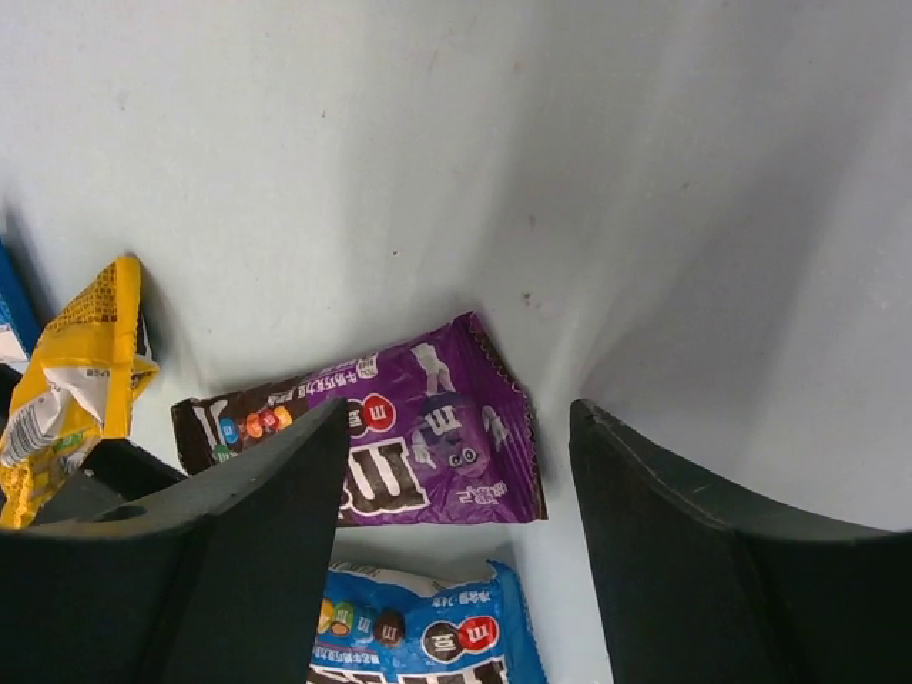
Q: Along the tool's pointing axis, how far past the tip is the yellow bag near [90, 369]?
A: Estimated 1.3 in.
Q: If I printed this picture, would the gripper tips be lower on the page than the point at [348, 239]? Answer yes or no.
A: Yes.
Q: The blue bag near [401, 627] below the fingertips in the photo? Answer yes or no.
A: Yes.
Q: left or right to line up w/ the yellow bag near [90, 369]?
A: It's left for the yellow bag near [90, 369].
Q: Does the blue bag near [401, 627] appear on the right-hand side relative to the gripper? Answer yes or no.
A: no
